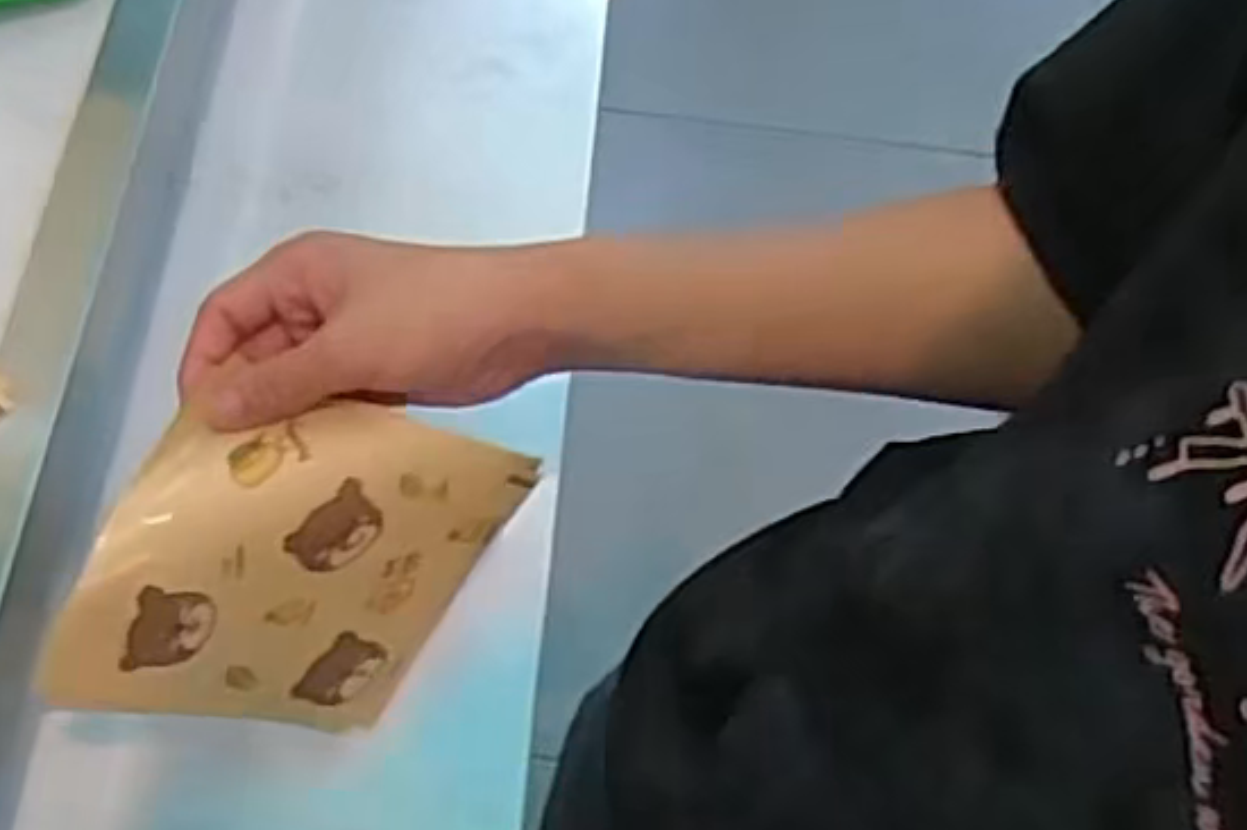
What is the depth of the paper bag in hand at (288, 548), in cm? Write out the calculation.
Opposite edges: (39, 693), (540, 463)
Actual size ≈ 20.1 cm
Size in pixels = √((540 − 39)² + (693 − 463)²) = 551 px
Focal length ≈ 1350 px
Depth = focal length × actual size / size in pixels = 1350 × 20.1 / 551 = 49.2 cm
